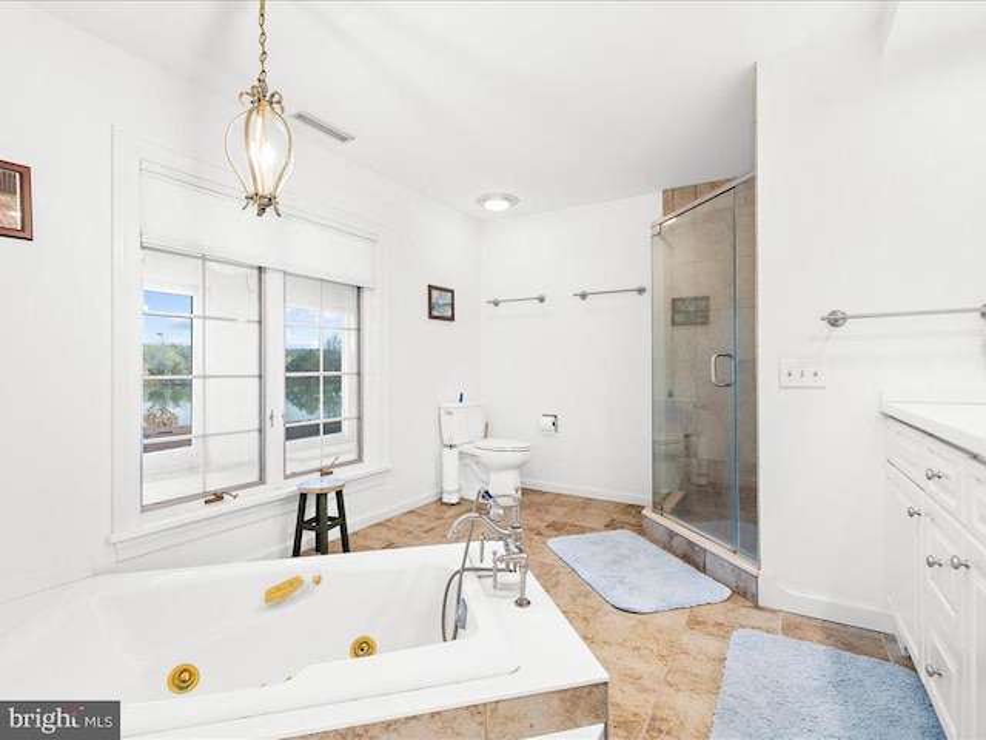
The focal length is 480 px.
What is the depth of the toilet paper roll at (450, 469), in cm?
372.5
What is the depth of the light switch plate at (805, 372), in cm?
206.1
